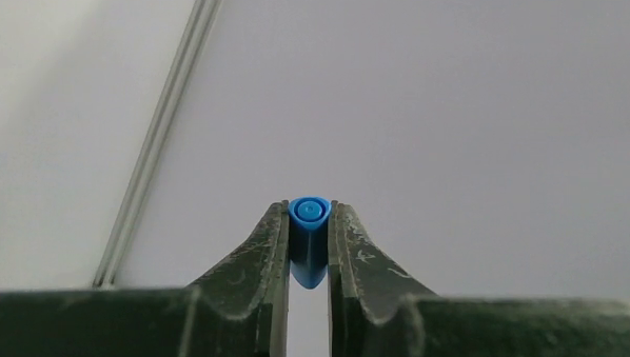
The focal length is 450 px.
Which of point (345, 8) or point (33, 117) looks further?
point (345, 8)

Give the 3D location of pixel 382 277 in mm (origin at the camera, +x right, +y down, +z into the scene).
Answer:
(13, 18, 85)

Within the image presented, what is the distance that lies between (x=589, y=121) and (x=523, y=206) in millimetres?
151

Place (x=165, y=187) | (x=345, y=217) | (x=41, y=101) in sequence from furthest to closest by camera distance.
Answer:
(x=165, y=187)
(x=41, y=101)
(x=345, y=217)

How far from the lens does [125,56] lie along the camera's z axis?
70.9 centimetres

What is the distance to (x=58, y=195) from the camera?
2.362 feet

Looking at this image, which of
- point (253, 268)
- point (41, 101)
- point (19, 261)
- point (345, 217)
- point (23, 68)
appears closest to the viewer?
point (253, 268)

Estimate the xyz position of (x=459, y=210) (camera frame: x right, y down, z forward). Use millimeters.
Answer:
(225, 48, 700)

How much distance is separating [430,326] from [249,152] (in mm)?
786

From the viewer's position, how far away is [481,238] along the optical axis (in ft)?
2.275

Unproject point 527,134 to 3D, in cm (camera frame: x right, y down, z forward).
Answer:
(31.2, -6.5, 65.7)

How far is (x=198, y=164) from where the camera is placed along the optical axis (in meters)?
0.842

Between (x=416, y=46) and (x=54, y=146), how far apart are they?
1.859ft

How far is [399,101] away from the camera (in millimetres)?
714

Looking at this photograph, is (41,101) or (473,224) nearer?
(41,101)

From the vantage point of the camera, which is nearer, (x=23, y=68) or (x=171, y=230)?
(x=23, y=68)

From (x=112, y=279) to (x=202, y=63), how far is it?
0.466 metres

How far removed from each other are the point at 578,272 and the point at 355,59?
463 millimetres

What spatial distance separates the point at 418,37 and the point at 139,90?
476 millimetres

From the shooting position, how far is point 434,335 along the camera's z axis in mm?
33

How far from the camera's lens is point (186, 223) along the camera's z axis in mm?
862

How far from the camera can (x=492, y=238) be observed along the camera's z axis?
689 mm

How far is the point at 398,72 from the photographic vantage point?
71.0 cm
